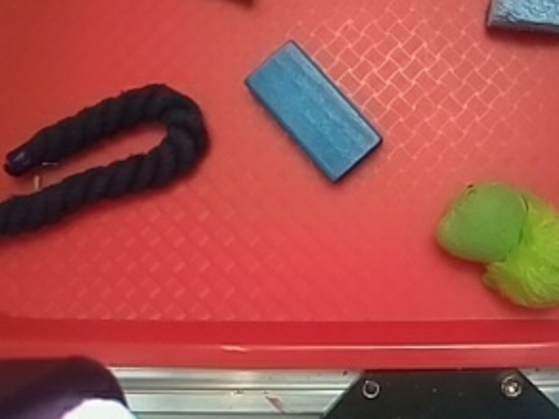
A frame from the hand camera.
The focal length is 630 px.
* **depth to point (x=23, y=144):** 31.7 cm
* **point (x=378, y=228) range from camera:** 29.0 cm
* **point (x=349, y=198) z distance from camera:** 29.3 cm
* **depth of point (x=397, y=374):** 26.6 cm
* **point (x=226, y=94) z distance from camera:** 30.3 cm
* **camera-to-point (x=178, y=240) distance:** 30.3 cm
